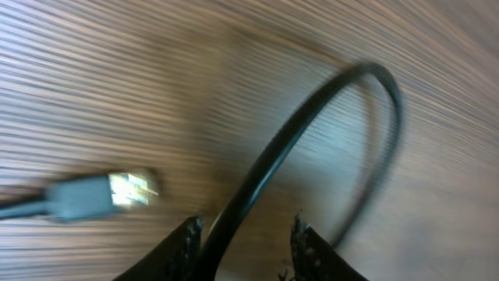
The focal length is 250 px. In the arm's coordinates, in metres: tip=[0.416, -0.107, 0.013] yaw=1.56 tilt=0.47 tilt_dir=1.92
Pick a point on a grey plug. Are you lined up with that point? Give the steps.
Grey plug: pixel (102, 194)
Spot straight below the gripper: (225, 200)
Error right in the image ≈ -0.048 m
Error up in the image ≈ 0.014 m
Image right, in the arm's axes = (cos(yaw), sin(yaw)) = (cos(1.56), sin(1.56)) = (0.011, 1.000)
Image up, in the arm's axes = (-sin(yaw), cos(yaw)) = (-1.000, 0.011)
Move = error right × image right + error up × image up = -0.048 × (0.011, 1.000) + 0.014 × (-1.000, 0.011) = (-0.015, -0.048) m
Target = tip + move = (0.416, -0.107) + (-0.015, -0.048) = (0.401, -0.155) m
Distance to move = √((-0.015)² + (-0.048)²) = 0.050 m
Lined up (within 0.02 m)? 0.050 ≥ 0.02, so no
